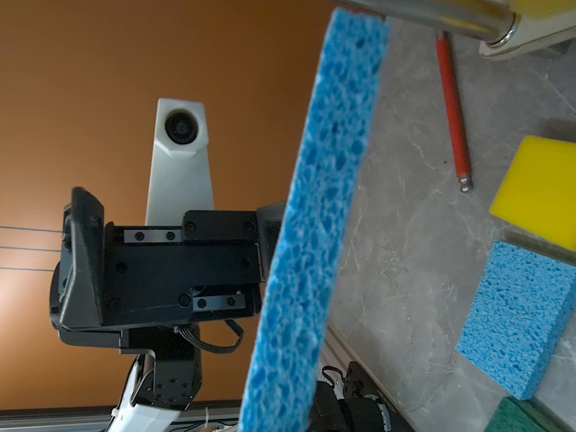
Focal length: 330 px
> Right or left: which direction should I push the bright yellow sponge seen at [568, 188] to close its gap with the photo's centre line?
left
> Suppose the image is mirrored top-to-bottom; is the blue sponge seen at [530, 289] then positioned higher in it than the bright yellow sponge seen at [568, 188]?
yes
